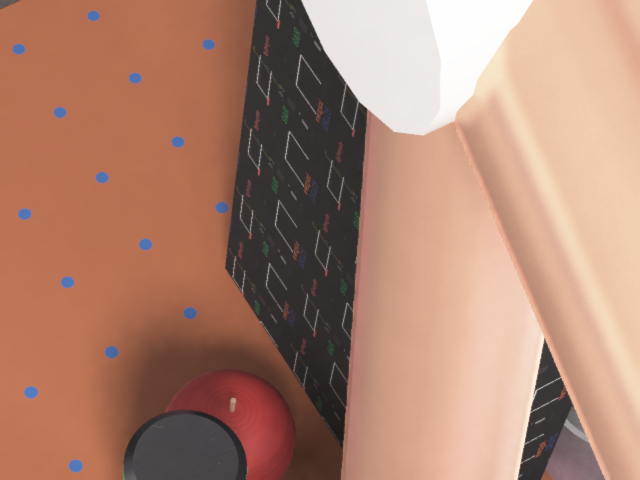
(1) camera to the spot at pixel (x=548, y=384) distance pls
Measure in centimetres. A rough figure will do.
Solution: 101
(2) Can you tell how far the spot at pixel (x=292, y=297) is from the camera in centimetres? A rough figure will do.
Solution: 116
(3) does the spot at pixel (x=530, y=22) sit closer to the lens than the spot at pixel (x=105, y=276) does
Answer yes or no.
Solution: Yes.
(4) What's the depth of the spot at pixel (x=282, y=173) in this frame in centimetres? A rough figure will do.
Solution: 109
